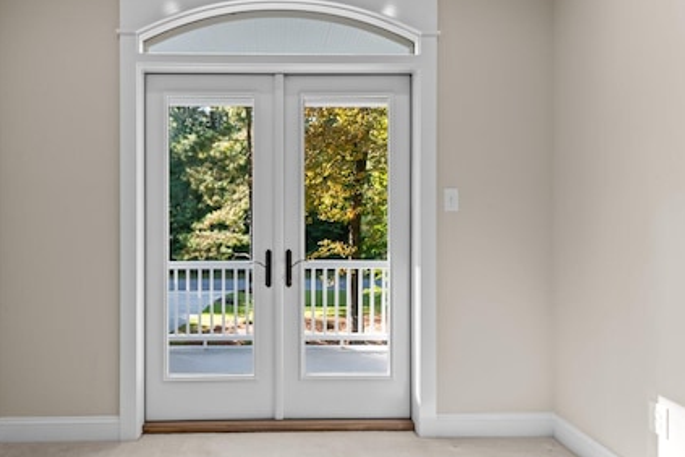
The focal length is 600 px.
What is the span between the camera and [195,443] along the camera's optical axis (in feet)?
10.3

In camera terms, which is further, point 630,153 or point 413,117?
point 413,117

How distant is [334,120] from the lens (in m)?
3.51

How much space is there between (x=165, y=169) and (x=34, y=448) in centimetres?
166

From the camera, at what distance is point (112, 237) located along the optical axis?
10.4 ft

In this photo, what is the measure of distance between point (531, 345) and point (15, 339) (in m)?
2.87

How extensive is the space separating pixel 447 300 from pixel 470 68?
4.26ft

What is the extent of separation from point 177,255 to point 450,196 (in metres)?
1.59

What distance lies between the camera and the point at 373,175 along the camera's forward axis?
354 centimetres

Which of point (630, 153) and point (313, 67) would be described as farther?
point (313, 67)

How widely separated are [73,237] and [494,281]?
7.71 feet

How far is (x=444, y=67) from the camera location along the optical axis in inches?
135

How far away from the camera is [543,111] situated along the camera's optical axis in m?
3.48

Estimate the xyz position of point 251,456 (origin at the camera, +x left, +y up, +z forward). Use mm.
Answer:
(462, -1154, 2990)

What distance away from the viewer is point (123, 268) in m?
3.16

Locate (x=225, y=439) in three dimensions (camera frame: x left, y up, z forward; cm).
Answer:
(64, -115, 320)

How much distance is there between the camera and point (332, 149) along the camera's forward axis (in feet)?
11.6

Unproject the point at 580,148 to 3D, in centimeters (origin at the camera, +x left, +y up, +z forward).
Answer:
(-120, 41, 321)

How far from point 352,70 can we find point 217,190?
1023 mm

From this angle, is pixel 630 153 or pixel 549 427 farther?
pixel 549 427

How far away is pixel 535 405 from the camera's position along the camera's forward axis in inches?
137
